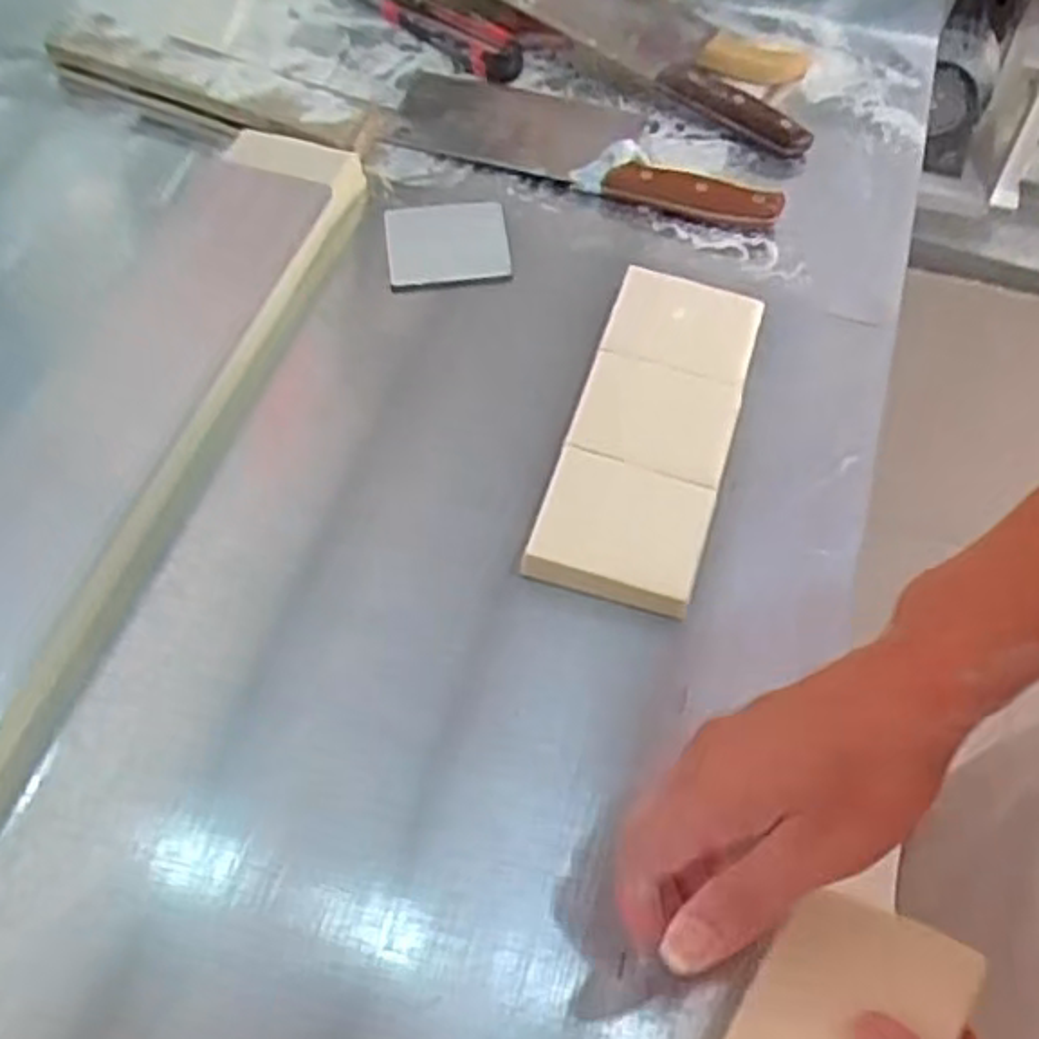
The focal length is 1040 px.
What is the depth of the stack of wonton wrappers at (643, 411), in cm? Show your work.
Edge pixels: (581, 395), (732, 440)
True size ≈ 9.5 cm
Size in the image = √((732 - 581)² + (440 - 395)²) = 158 px
Distance from the camera = focal length × true size / size in the image = 1040 × 9.5 / 158 = 62.5 cm
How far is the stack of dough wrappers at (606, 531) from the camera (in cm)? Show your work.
Edge pixels: (537, 512), (700, 562)
True size ≈ 9.6 cm
Size in the image = √((700 - 537)² + (562 - 512)²) = 170 px
Distance from the camera = focal length × true size / size in the image = 1040 × 9.6 / 170 = 58.7 cm
